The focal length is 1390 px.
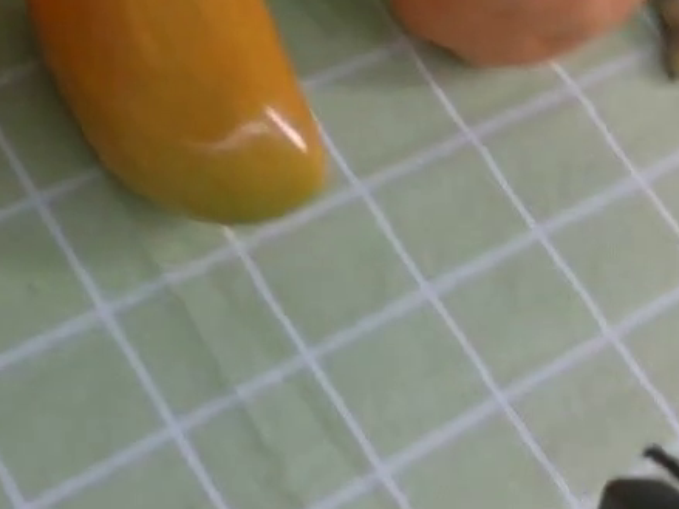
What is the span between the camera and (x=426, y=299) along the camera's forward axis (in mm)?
442

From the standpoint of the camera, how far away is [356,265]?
1.432 feet

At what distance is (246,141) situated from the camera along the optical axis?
1.220 feet

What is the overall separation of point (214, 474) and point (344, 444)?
0.138ft

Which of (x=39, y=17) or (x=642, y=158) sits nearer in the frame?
(x=39, y=17)

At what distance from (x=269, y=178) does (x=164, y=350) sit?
6.0 centimetres

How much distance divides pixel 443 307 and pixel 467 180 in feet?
0.16

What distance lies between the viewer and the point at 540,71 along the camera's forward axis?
503 mm

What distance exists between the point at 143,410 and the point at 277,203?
6.9 centimetres

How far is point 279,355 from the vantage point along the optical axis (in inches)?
16.21

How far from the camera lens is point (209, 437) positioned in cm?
39.1

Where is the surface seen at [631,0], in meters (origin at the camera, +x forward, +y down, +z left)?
(0.455, -0.080, -0.091)

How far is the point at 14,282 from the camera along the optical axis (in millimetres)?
383

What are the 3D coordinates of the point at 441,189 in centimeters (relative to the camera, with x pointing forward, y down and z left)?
(46.3, -2.1, -3.3)

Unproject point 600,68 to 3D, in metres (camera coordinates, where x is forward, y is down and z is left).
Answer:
(0.516, -0.066, -0.092)

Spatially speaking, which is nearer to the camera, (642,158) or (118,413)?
(118,413)

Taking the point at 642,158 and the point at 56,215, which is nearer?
the point at 56,215

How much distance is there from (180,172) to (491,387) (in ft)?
0.42

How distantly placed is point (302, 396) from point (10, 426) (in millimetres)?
88

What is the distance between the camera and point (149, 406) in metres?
0.39

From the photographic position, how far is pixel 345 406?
0.41 m
